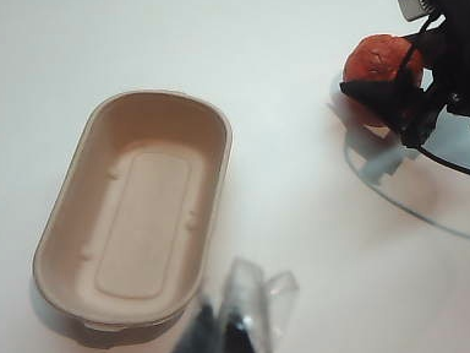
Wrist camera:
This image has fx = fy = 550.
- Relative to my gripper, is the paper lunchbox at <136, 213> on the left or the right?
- left
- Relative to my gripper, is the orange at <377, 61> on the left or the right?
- right
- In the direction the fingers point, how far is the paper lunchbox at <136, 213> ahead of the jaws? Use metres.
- about 0.284 metres
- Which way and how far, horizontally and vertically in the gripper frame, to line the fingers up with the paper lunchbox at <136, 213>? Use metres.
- left: 0.102 metres and down: 0.215 metres
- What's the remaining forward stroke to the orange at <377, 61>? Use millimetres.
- about 386 millimetres
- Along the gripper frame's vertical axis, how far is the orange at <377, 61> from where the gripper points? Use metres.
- down: 0.126 metres
